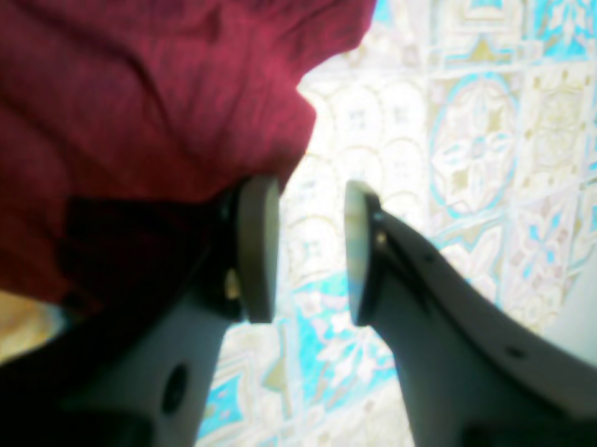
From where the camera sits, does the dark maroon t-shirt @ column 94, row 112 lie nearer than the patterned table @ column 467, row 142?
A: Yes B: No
A: Yes
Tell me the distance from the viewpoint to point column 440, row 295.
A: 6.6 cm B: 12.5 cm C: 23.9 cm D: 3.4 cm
A: 6.6 cm
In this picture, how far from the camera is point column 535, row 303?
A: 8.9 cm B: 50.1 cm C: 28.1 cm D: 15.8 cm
C: 28.1 cm
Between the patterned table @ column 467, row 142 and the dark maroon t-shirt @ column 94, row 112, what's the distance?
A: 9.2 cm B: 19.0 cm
B: 19.0 cm
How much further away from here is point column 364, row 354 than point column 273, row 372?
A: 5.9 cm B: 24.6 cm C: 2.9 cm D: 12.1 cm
C: 2.9 cm
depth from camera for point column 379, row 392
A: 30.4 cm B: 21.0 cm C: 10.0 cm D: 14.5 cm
B: 21.0 cm
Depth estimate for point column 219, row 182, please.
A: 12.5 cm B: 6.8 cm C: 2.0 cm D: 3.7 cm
A: 12.5 cm
